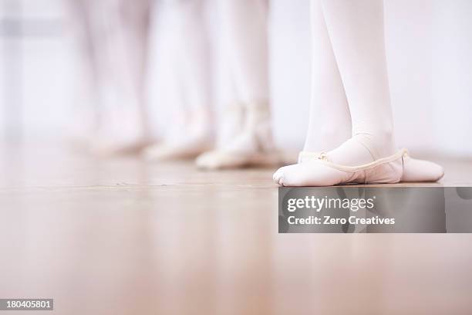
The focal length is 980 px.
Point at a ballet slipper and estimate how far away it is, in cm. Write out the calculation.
Location: (409, 168)
Edges: (298, 154), (443, 173)
Span in pixels = √((443 − 298)² + (173 − 154)²) = 146 px
Actual span ≈ 21.0 cm
Depth = focal length × actual span / span in pixels = 980 × 21.0 / 146 = 141.0 cm
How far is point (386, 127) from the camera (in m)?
1.342
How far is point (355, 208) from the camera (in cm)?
110.5
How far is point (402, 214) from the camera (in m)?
1.086
